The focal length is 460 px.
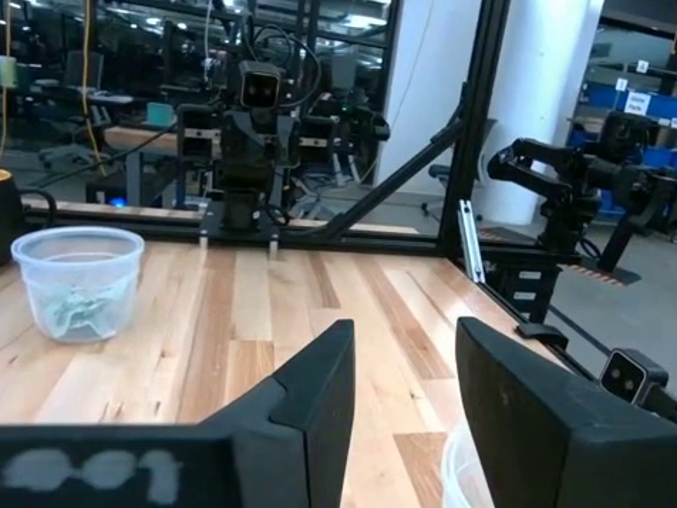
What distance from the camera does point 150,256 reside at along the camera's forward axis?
2.179ft

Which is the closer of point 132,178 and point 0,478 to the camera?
point 0,478

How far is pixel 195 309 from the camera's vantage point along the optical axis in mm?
530

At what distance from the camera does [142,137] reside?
1939mm

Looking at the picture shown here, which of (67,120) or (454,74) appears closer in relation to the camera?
(454,74)

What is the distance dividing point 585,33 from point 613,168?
4.152m

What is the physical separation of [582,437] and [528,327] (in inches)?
21.90

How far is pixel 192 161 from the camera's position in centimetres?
60.2

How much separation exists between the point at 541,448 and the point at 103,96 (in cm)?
461.3

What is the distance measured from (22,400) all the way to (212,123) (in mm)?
367

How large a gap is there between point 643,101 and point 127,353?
5823mm

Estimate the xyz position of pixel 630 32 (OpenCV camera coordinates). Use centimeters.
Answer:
(305.1, -231.8, 459.2)

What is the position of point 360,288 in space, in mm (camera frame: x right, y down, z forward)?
(32, 48, 650)

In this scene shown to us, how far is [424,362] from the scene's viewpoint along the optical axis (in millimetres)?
476

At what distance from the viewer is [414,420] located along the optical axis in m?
0.384

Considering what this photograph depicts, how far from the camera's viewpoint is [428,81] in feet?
12.166

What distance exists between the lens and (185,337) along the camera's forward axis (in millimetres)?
470

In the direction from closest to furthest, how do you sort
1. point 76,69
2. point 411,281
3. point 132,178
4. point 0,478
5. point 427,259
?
1. point 0,478
2. point 411,281
3. point 427,259
4. point 132,178
5. point 76,69

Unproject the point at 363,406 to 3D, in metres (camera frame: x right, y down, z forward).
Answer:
(0.022, 0.132, 0.396)

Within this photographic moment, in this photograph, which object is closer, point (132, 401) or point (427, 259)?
point (132, 401)

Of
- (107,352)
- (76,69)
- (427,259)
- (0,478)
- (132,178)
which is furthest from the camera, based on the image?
(76,69)

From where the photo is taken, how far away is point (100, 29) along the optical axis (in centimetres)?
403.9

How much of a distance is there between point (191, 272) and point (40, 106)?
4541 mm
